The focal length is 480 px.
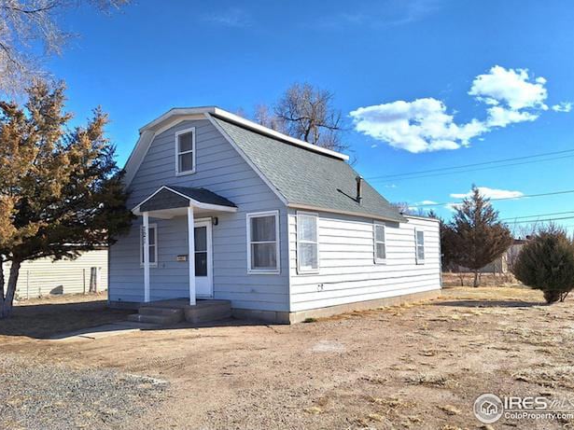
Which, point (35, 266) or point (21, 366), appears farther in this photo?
point (35, 266)

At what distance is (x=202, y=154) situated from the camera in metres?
12.9

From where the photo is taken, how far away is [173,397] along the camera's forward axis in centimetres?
518

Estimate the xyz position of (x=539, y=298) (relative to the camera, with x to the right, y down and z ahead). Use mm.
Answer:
(9200, 3031, 17393)

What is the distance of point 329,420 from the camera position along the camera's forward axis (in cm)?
438

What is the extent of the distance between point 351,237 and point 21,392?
9.33m

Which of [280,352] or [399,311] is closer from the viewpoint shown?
[280,352]

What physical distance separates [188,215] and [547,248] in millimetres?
11038

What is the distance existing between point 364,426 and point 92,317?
410 inches

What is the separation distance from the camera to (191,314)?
10980mm

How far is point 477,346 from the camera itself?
25.5 ft

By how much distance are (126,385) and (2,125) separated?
8.32 m

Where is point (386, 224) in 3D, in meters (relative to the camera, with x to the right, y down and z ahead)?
(3.21, 0.30, 15.34)

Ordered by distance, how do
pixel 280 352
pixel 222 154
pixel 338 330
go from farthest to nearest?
pixel 222 154 → pixel 338 330 → pixel 280 352

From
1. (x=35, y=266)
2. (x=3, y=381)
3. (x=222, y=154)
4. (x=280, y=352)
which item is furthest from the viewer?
(x=35, y=266)

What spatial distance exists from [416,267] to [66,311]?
463 inches

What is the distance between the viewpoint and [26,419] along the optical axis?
179 inches

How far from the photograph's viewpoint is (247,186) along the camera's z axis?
11.8 meters

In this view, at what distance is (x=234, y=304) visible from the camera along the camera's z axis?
38.7 ft

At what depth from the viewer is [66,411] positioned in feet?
15.6

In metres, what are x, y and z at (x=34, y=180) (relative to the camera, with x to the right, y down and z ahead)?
(-5.94, -0.81, 11.24)

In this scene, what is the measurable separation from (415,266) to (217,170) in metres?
8.47

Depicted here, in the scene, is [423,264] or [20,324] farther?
[423,264]
